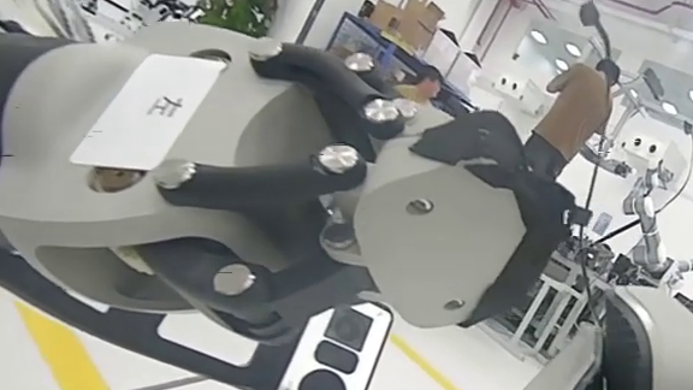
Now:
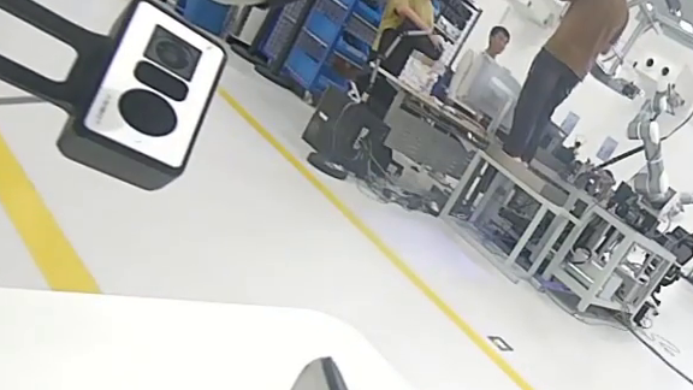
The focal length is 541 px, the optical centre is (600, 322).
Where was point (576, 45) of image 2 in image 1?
[566, 132]
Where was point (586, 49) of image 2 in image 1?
[575, 135]
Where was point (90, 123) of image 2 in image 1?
moved
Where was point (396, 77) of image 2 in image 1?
hidden
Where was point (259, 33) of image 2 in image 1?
hidden
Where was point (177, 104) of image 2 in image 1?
moved
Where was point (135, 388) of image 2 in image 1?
out of view
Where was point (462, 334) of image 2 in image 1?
out of view
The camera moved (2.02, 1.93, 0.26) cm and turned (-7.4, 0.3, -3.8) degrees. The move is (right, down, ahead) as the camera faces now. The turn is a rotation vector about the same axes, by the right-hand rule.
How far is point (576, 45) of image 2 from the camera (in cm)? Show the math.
Same point in image 1: (566, 132)
Lens distortion: small
Corrected for the turn = (566, 132) rotated by (7.4, -0.3, 3.8) degrees = (577, 47)
Shift in y = 47 - 45 = 2 px, too small to triangulate
Depth ~ 347.6 cm
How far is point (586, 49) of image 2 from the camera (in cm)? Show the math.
Same point in image 1: (575, 135)
Lens distortion: small
Corrected for the turn = (575, 135) rotated by (7.4, -0.3, 3.8) degrees = (586, 51)
Shift in y = 51 - 49 = 2 px, too small to triangulate
Depth ~ 350.2 cm
